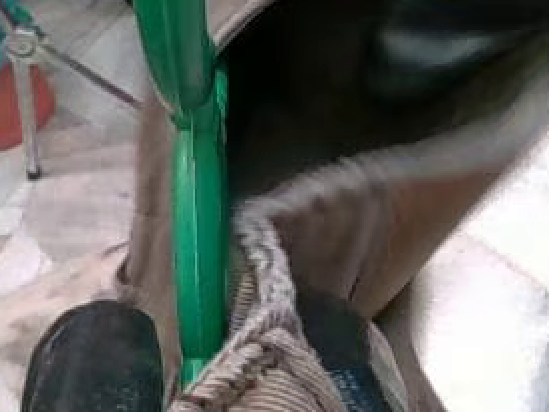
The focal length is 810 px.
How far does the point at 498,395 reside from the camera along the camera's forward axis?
3.040ft

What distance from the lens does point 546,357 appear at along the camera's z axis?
940 millimetres

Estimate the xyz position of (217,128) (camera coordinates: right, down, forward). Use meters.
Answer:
(-0.006, -0.008, 0.082)

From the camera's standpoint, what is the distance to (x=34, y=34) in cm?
125.7

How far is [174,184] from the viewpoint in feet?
0.265

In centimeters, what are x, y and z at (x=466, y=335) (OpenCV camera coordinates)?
(22.6, 15.6, 98.9)

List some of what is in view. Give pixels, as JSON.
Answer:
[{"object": "green hanger", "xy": [174, 66]}]

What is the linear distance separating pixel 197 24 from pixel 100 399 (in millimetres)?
34

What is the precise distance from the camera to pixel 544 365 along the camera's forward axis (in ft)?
3.064

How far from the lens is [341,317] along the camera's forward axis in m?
0.082

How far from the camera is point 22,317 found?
4.152ft

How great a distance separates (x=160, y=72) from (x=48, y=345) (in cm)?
2.9

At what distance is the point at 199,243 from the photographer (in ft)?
0.260
